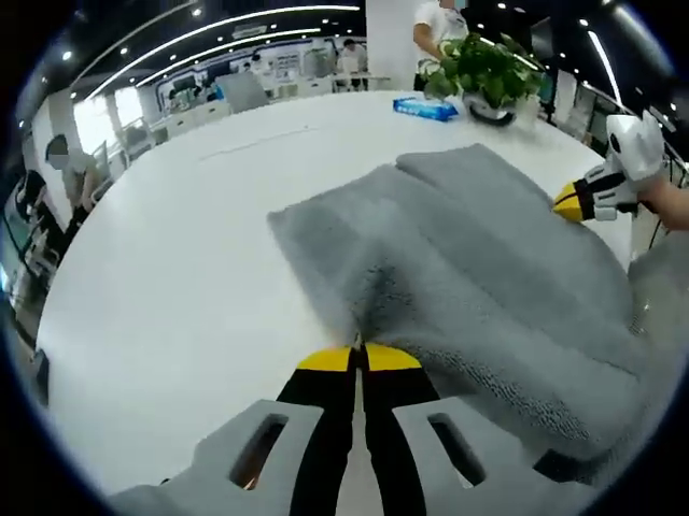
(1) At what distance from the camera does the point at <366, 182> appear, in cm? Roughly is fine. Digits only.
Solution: 22
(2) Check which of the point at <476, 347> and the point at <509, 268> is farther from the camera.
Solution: point at <509, 268>
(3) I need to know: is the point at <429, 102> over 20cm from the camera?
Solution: Yep.
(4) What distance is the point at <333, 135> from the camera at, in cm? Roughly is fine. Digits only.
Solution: 39
